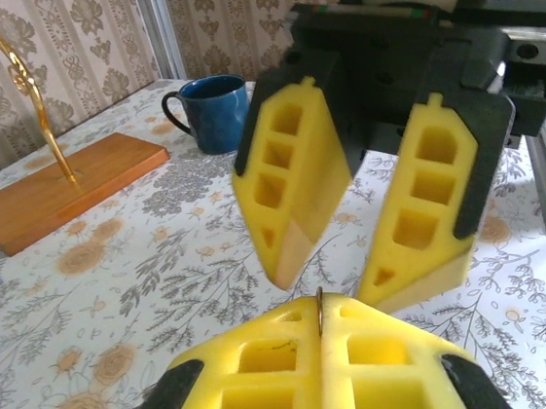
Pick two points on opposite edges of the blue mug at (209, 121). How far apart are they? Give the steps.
Actual span ≈ 11.4 cm
Opposite edges: (199, 79), (218, 154)
Span in pixels = √((218 − 199)² + (154 − 79)²) = 77 px
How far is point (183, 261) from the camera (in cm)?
36.0
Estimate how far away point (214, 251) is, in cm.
36.8
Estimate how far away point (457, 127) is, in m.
0.10
